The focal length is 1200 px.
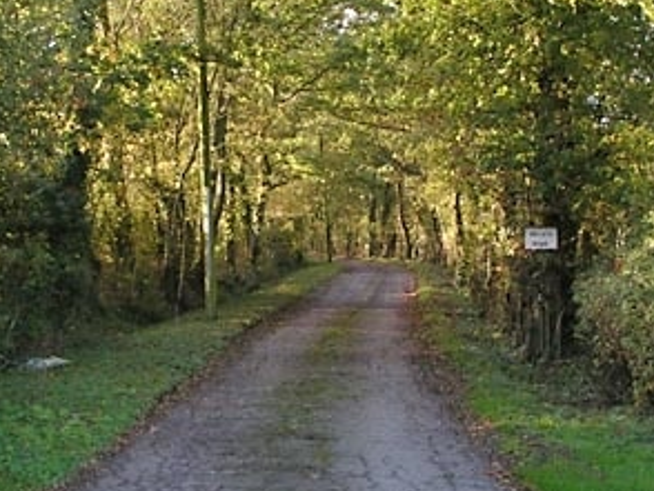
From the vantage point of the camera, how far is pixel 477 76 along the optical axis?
19.7 meters

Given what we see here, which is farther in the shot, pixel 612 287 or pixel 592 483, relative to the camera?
pixel 612 287

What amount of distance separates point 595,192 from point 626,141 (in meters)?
1.02

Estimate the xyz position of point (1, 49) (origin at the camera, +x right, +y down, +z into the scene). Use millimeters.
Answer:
(-2655, -1594, 9606)

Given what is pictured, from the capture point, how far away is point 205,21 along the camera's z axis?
91.9 ft

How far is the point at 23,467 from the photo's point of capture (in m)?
11.3

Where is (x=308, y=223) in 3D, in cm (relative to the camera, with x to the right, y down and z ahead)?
(-110, -130, 6928)

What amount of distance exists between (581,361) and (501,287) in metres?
8.27

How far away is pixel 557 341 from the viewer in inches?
840

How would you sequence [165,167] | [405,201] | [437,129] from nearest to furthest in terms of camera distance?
[437,129], [165,167], [405,201]

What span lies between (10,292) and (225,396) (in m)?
5.73

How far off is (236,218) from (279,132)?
4.49m

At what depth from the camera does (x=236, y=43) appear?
89.1 ft

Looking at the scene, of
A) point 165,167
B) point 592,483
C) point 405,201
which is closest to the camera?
point 592,483

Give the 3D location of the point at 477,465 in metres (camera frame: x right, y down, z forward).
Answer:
(1.52, 2.24, 12.42)

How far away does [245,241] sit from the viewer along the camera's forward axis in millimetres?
44896

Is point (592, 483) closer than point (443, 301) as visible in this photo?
Yes

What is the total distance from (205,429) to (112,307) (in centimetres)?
1474

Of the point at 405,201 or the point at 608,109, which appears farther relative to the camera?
the point at 405,201

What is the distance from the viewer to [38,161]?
55.9 ft

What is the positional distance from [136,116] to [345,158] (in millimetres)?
21253

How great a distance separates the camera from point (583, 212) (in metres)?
20.4

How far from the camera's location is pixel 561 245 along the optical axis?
20.9 metres
